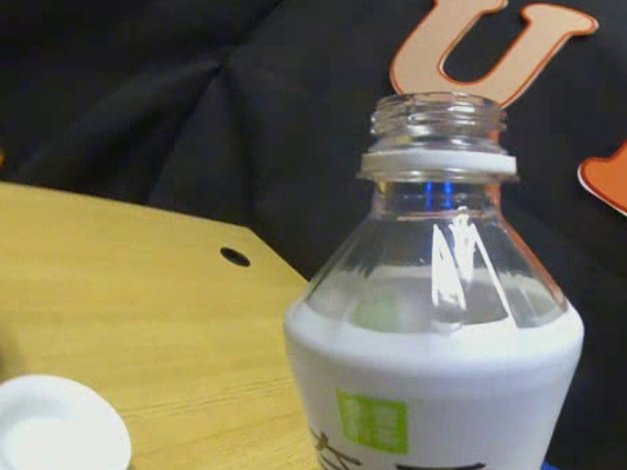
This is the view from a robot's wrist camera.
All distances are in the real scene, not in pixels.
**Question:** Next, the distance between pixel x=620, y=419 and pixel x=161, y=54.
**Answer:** 1000 mm.

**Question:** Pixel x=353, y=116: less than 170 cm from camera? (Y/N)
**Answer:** Y.

